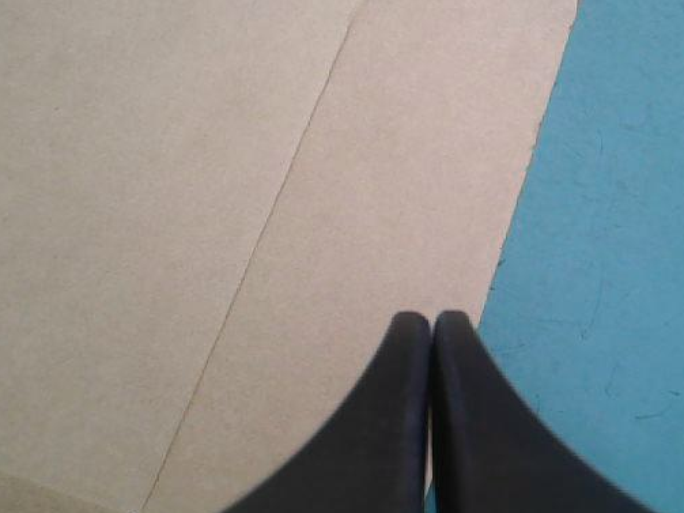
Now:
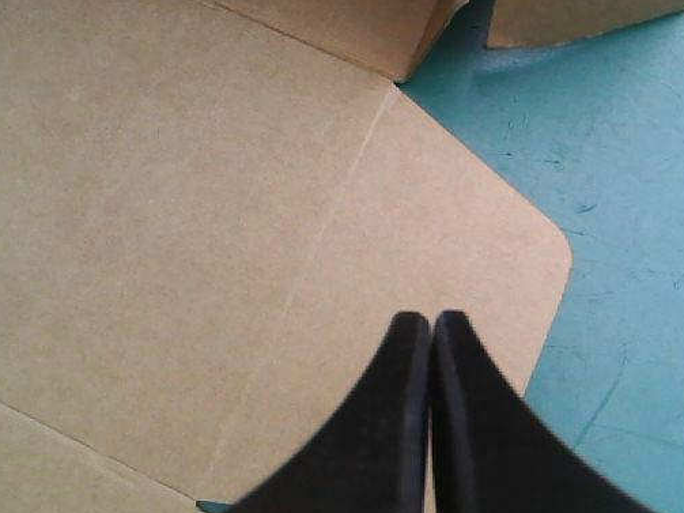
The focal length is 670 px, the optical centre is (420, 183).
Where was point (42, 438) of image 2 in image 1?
out of view
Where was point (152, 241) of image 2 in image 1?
[61, 319]
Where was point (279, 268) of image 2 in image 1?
[193, 340]
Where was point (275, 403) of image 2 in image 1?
[190, 480]
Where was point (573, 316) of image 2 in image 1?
hidden
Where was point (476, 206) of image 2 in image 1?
[390, 267]
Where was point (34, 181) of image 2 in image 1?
out of view
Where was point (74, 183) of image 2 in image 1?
out of view
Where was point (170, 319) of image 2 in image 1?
[80, 399]
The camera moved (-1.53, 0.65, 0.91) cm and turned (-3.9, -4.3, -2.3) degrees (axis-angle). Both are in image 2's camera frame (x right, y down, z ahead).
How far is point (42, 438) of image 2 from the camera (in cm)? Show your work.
Match in image 1: out of view, so can't triangulate
Depth ≈ 25.7 cm
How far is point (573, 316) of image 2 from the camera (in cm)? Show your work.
Match in image 1: hidden, so can't triangulate
Depth ≈ 27.0 cm
